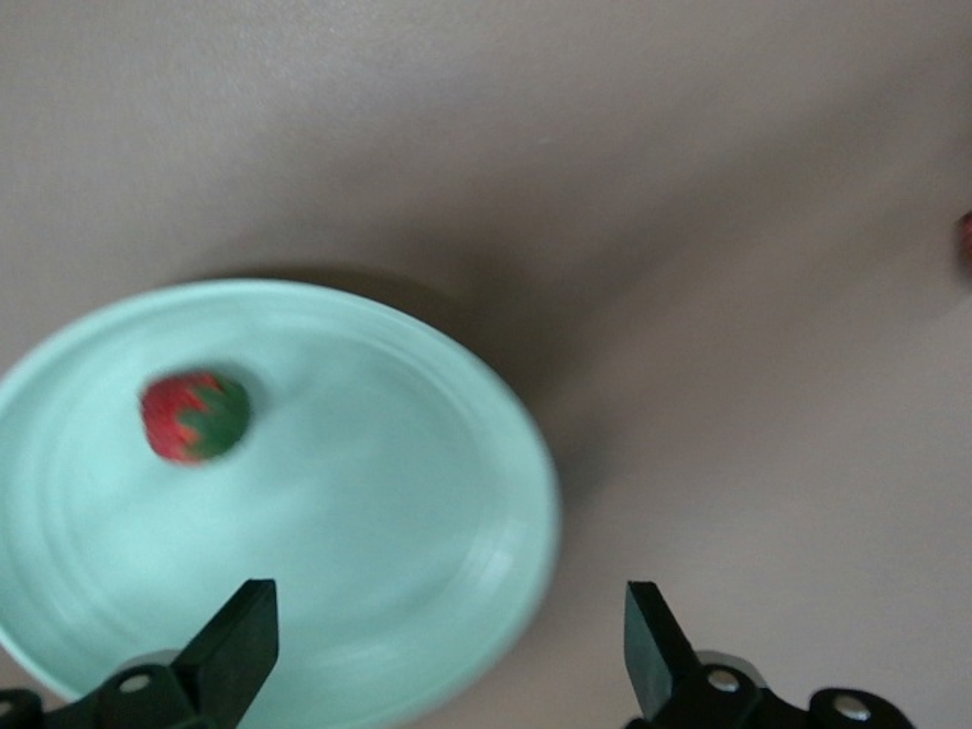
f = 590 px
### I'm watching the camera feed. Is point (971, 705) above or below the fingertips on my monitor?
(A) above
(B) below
B

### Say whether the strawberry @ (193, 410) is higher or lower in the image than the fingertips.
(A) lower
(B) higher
B

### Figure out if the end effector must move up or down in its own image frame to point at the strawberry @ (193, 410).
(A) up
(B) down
A

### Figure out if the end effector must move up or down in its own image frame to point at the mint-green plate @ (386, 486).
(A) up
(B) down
A

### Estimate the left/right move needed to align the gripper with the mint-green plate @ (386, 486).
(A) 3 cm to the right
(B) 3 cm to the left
B

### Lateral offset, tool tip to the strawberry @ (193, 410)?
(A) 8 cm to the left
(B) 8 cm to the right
A

